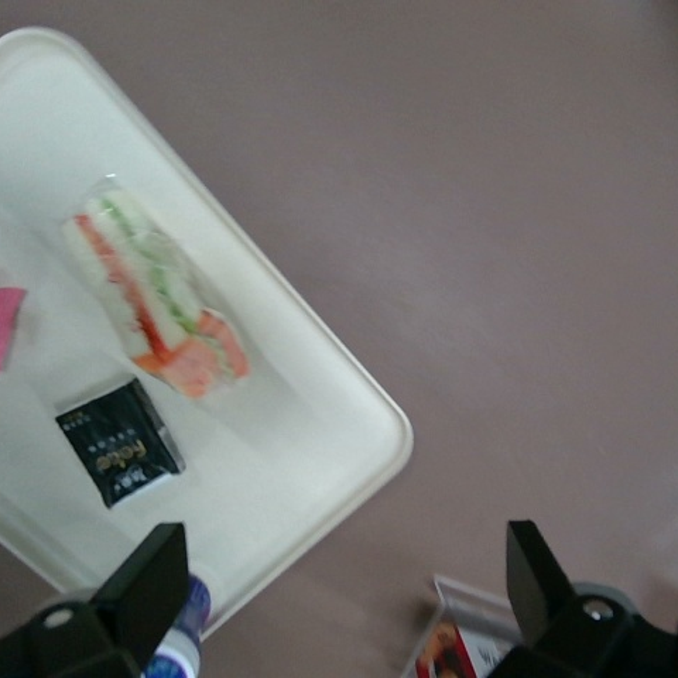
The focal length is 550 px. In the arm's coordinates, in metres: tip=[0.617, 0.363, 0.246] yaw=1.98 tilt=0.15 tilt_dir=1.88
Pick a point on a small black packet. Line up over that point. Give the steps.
Small black packet: pixel (117, 434)
Spot straight below the gripper: (323, 366)
Error right in the image ≈ -0.136 m
Error up in the image ≈ -0.033 m
Image right, in the arm's axes = (cos(yaw), sin(yaw)) = (cos(1.98), sin(1.98)) = (-0.398, 0.917)
Image up, in the arm's axes = (-sin(yaw), cos(yaw)) = (-0.917, -0.398)
Move = error right · image right + error up · image up = -0.136 · (-0.398, 0.917) + (-0.033) · (-0.917, -0.398) = (0.084, -0.112) m
Target = tip + move = (0.617, 0.363) + (0.084, -0.112) = (0.701, 0.251) m
Distance to move = √(0.084² + (-0.112)²) = 0.140 m
Already lined up (within 0.02 m)? 0.140 ≥ 0.02, so no
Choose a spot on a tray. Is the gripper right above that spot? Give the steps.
Tray: pixel (30, 126)
Spot straight below the gripper: (323, 366)
Error right in the image ≈ -0.180 m
Error up in the image ≈ 0.166 m
Image right, in the arm's axes = (cos(yaw), sin(yaw)) = (cos(1.98), sin(1.98)) = (-0.398, 0.917)
Image up, in the arm's axes = (-sin(yaw), cos(yaw)) = (-0.917, -0.398)
Move = error right · image right + error up · image up = -0.180 · (-0.398, 0.917) + 0.166 · (-0.917, -0.398) = (-0.081, -0.231) m
Target = tip + move = (0.617, 0.363) + (-0.081, -0.231) = (0.536, 0.132) m
Distance to move = √((-0.081)² + (-0.231)²) = 0.245 m
Lined up (within 0.02 m)? 0.245 ≥ 0.02, so no
